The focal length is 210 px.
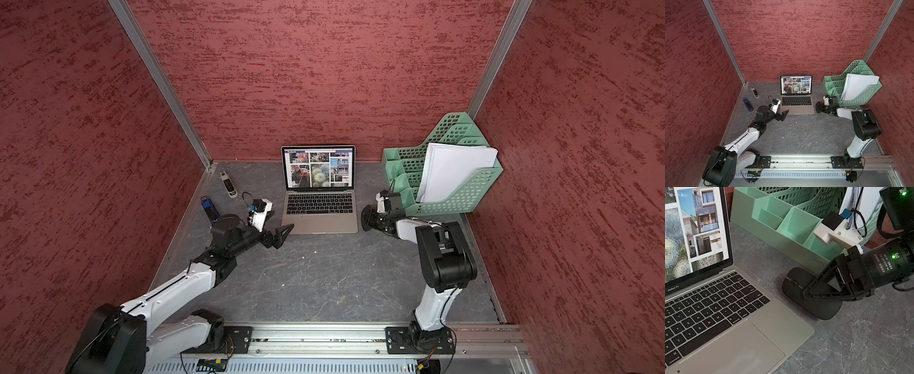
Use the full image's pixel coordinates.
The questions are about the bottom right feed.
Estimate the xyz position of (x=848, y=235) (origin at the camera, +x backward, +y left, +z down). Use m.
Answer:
(-0.403, -0.092, -0.069)

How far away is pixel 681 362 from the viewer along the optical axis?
250 millimetres

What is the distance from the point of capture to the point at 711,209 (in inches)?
15.10

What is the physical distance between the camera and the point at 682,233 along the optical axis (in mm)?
338

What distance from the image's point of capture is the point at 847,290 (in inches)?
14.38

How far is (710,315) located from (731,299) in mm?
56

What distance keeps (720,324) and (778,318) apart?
0.354 ft

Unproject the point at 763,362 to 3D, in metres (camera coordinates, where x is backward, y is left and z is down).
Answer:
(-0.303, 0.039, 0.114)

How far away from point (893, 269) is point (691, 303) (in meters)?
0.314

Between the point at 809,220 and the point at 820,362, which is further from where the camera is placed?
the point at 809,220

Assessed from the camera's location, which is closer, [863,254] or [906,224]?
[906,224]

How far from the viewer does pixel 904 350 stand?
0.434m

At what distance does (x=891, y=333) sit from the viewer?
1.507ft

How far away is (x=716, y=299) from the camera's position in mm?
361

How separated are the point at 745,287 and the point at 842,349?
0.655ft

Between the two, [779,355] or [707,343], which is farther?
[779,355]

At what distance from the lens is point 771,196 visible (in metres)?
0.597
